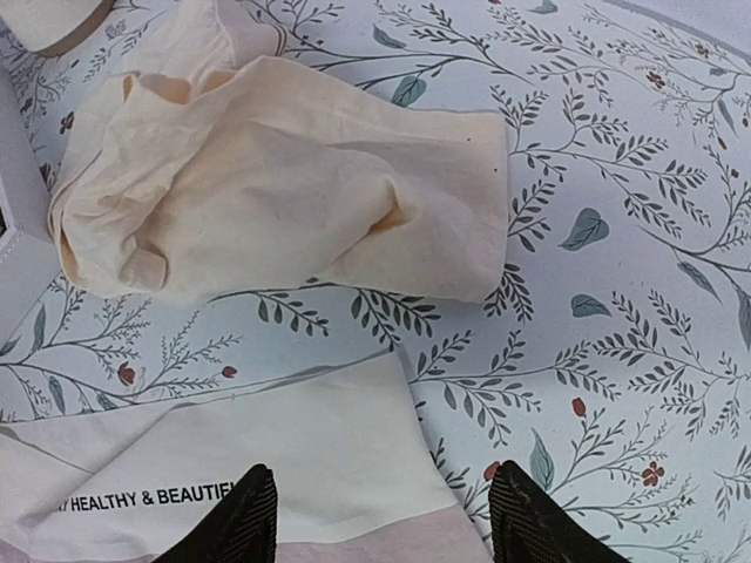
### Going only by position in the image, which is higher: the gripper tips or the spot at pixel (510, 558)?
the gripper tips

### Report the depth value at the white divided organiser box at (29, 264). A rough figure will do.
16cm

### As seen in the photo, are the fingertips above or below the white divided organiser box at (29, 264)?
below

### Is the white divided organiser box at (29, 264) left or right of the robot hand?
left

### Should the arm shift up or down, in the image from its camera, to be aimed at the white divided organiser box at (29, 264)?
up

